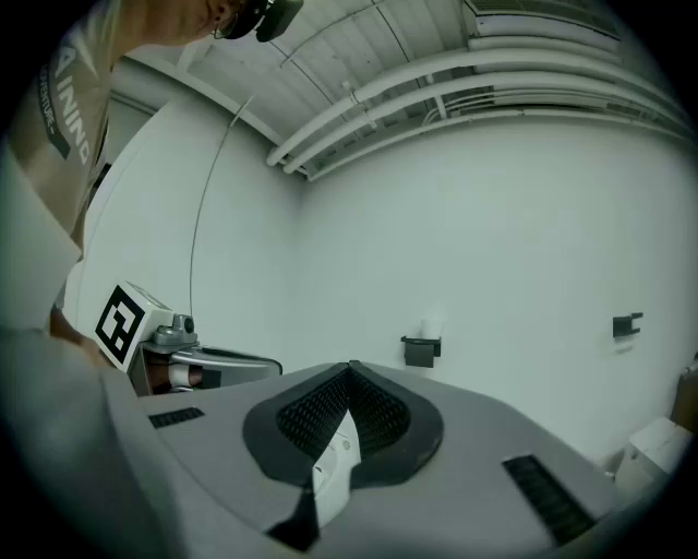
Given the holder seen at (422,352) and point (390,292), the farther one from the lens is point (390,292).
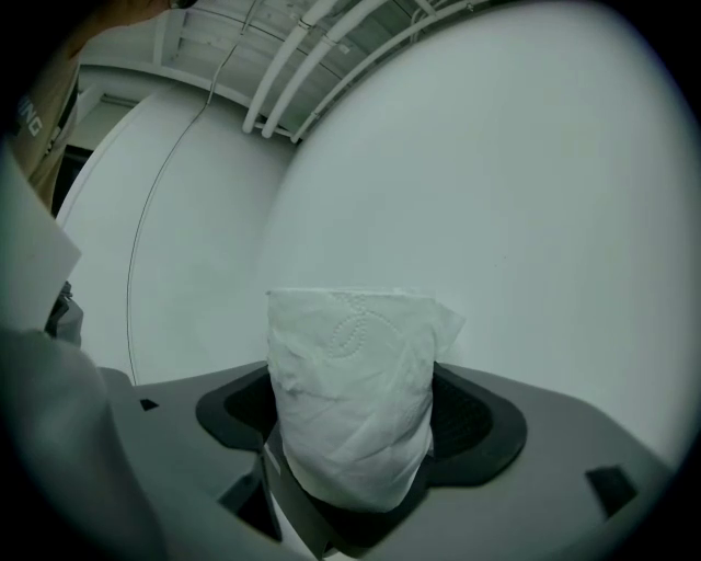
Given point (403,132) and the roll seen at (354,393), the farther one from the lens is point (403,132).
